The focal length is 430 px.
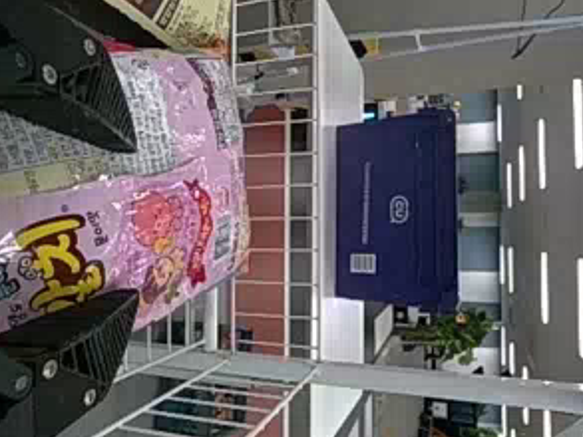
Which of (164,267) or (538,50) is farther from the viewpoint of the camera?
(538,50)

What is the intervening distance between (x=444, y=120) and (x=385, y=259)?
1.293 ft

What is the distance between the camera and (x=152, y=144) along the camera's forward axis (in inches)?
8.02

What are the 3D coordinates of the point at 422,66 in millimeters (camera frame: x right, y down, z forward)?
(668, -775, 2191)

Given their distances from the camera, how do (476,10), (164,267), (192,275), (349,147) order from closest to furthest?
1. (164,267)
2. (192,275)
3. (349,147)
4. (476,10)

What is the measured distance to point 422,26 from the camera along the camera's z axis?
6.468 feet

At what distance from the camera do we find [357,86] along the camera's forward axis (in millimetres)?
1515

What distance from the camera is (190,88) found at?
0.241 m

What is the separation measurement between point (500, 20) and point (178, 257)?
6.788 feet

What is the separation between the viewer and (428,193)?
1.118 meters

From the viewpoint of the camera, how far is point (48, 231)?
16.2 cm

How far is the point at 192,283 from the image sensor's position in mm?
243

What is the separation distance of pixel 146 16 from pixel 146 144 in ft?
0.322

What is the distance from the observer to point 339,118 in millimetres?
1297

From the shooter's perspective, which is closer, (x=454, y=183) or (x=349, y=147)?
(x=454, y=183)

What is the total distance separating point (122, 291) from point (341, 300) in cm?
113.7

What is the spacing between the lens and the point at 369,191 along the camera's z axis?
1.190 metres

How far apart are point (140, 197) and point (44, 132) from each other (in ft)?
0.155

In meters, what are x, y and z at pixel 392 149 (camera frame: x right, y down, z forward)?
(0.274, -0.186, 1.167)

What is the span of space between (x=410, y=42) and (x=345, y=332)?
1422 millimetres

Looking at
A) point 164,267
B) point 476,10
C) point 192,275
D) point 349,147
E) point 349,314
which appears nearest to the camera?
point 164,267

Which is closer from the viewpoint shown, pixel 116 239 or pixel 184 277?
pixel 116 239

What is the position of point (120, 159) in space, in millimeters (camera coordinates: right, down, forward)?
(-74, -25, 185)
